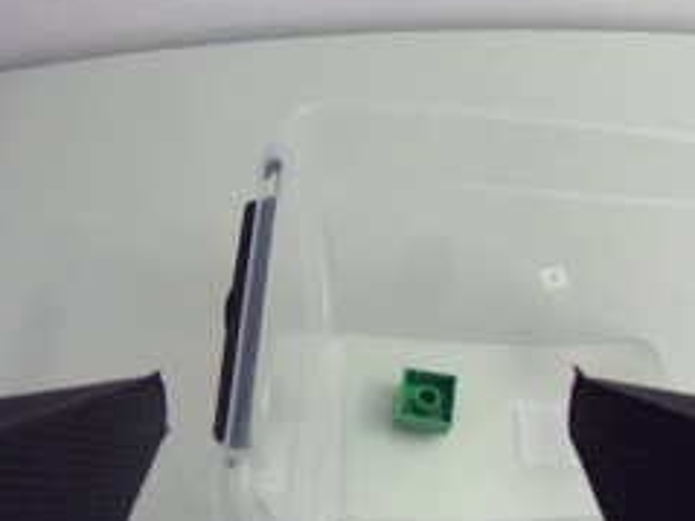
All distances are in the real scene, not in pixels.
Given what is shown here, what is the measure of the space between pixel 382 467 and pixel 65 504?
1.027 feet

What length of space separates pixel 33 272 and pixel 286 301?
23.9cm

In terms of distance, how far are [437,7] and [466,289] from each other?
322 mm

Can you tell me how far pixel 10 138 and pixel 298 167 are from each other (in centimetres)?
34.1

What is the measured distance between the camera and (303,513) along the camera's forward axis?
0.354 metres

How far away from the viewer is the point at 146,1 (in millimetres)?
518

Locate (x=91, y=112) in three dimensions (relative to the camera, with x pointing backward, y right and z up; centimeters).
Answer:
(-50.9, -21.3, 12.1)

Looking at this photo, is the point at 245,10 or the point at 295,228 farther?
the point at 245,10

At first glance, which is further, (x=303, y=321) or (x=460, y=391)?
(x=460, y=391)

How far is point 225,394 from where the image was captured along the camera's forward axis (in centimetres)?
22.1

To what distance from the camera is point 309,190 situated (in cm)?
30.2

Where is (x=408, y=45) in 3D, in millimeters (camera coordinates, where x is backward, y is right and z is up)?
(-566, 54, 192)

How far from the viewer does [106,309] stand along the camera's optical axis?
16.37 inches

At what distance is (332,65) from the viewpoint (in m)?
0.547

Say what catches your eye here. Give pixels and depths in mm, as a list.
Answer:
- container (684, 272): 347 mm

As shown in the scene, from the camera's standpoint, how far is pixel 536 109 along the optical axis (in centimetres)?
52.9

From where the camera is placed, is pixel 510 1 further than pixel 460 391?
Yes

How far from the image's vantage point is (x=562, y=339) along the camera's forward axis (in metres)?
0.410
